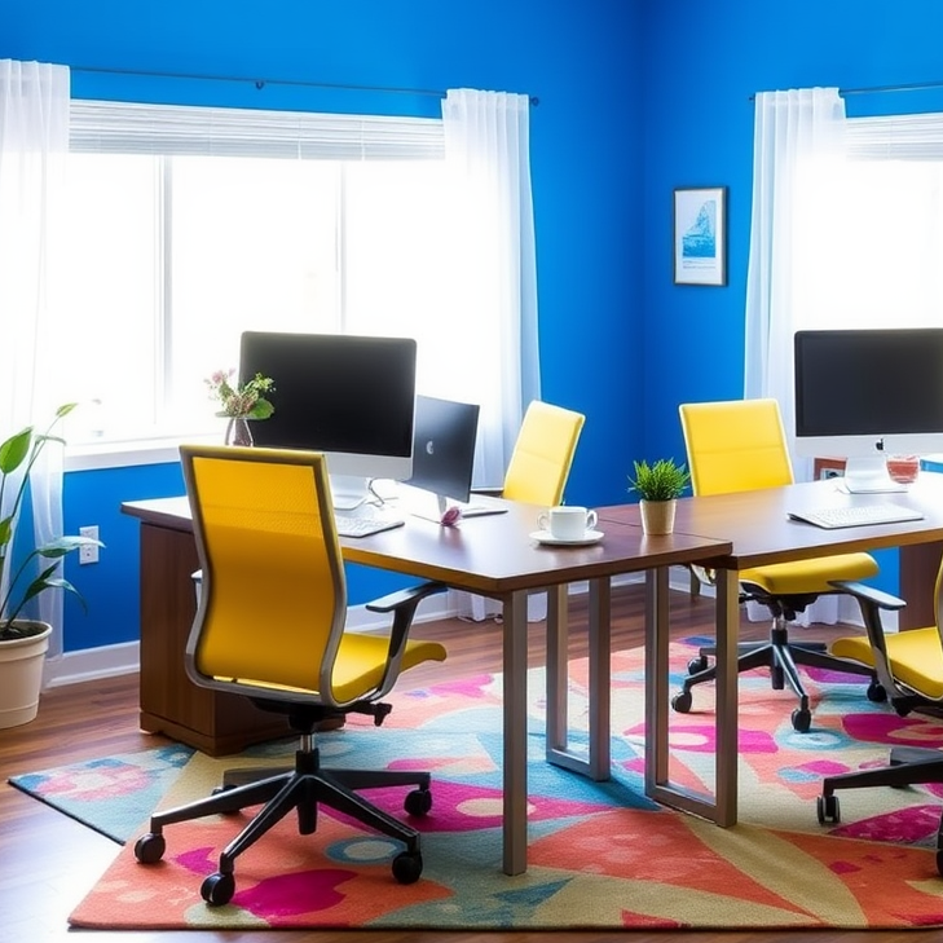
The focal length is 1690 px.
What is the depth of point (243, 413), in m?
4.488
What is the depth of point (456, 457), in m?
4.395
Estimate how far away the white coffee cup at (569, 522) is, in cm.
405.9
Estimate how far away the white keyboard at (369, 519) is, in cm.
437.5
